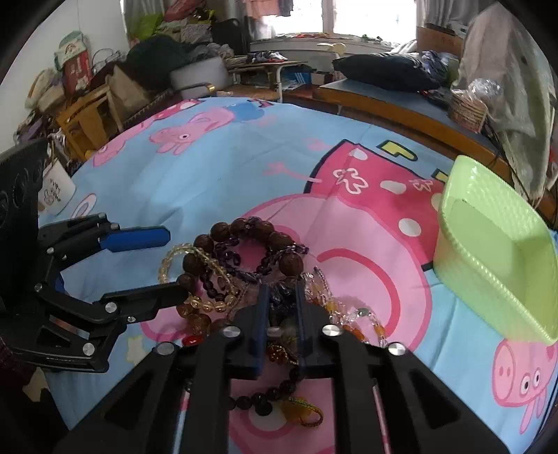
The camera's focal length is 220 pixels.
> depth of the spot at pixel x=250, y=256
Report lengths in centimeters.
16.2 cm
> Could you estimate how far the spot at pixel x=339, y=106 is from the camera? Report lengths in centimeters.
35.7 cm
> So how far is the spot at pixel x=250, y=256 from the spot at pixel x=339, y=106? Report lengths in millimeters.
364 mm
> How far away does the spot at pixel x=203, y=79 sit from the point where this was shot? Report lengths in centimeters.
120.2 cm
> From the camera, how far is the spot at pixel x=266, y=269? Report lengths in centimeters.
14.7 cm
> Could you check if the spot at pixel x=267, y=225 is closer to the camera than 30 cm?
yes
